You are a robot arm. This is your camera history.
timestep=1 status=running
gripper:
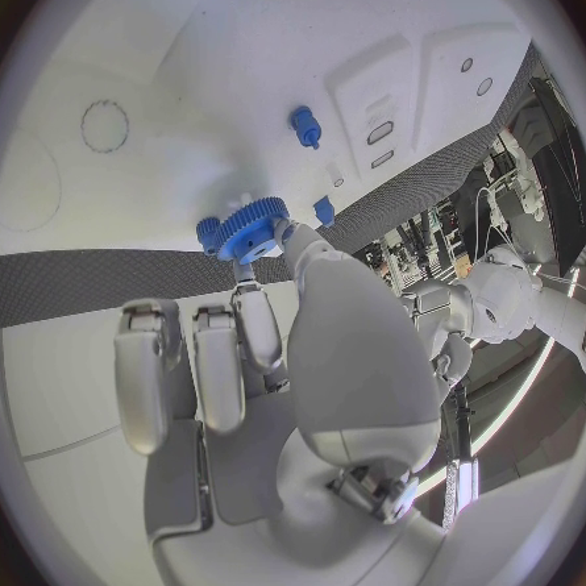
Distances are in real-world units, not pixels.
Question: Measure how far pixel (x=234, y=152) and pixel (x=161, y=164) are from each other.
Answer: I'd say 4.4 cm.

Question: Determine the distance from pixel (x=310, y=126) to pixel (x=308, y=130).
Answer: Just about 0.3 cm.

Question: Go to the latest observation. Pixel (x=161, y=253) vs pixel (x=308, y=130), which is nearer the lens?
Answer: Looks like pixel (x=308, y=130).

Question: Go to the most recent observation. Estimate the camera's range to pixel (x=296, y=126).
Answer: 8.7 cm.

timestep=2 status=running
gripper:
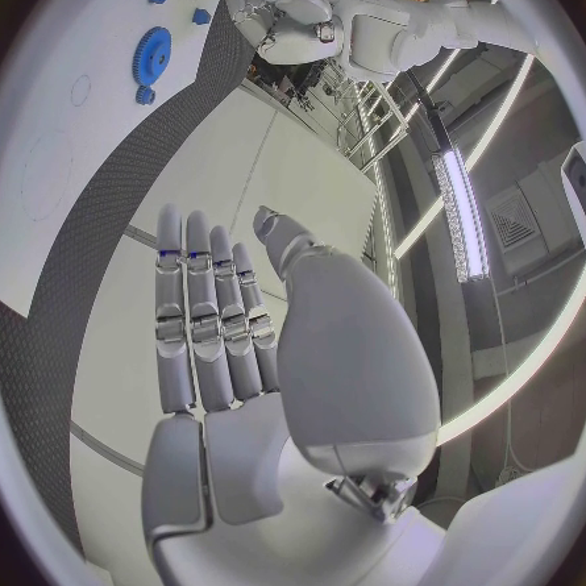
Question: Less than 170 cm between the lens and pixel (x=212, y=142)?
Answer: yes

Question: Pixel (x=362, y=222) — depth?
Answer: It's about 134.6 cm away.

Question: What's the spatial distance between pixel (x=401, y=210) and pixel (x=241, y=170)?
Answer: About 255.1 cm, straight-line.

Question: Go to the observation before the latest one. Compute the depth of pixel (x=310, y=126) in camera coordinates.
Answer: Around 8.2 cm.

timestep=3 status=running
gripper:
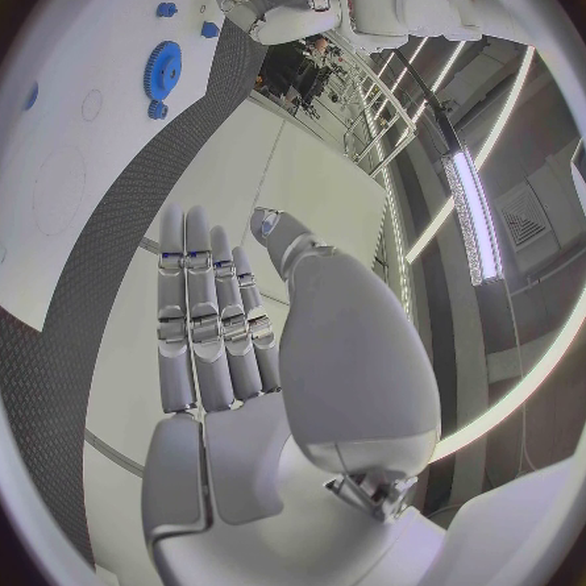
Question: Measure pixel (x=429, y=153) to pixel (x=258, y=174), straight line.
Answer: It comes to 300.9 cm.

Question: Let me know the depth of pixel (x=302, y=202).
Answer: Roughly 116.9 cm from the viewpoint.

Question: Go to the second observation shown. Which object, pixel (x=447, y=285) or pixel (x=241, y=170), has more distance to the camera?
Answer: Pixel (x=447, y=285) is deeper.

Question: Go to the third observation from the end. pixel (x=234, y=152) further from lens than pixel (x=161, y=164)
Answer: yes

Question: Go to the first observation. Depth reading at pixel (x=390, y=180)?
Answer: Looks like 21.3 cm.

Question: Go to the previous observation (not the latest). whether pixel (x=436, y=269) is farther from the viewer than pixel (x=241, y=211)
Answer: yes

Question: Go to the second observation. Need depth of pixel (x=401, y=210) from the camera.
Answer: Estimated at 241.2 cm.

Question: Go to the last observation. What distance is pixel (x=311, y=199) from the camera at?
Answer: Around 117.8 cm.

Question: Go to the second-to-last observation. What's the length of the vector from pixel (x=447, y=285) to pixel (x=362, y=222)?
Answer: That's roughly 152.8 cm.

